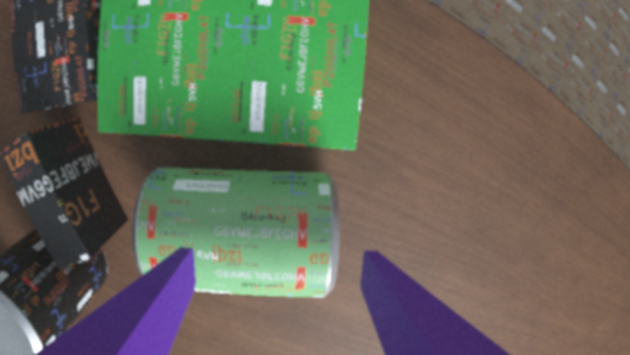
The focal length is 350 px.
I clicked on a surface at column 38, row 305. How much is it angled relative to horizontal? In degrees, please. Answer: 90
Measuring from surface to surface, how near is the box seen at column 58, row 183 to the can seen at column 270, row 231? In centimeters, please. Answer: 4
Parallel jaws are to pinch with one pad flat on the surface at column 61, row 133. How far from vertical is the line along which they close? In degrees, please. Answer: 90
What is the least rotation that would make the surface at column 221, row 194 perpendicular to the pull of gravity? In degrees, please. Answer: 59
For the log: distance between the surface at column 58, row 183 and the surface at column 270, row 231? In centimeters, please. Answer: 13
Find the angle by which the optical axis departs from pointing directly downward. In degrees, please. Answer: 18
